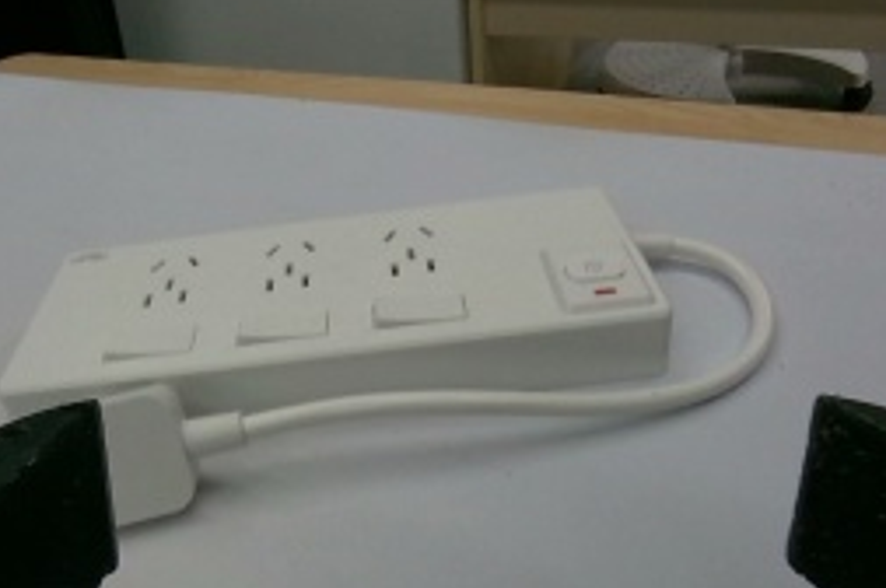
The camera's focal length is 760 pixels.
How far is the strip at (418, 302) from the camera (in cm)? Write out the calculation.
Physical span ≈ 21.0 cm
Edge pixels: (24, 339), (655, 281)
Apparent span = √((655 - 24)² + (339 - 281)²) = 634 px
Depth = focal length · physical span / apparent span = 760 · 21.0 / 634 = 25.2 cm
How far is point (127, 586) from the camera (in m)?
0.20
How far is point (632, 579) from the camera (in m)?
0.19
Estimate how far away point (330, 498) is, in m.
0.22
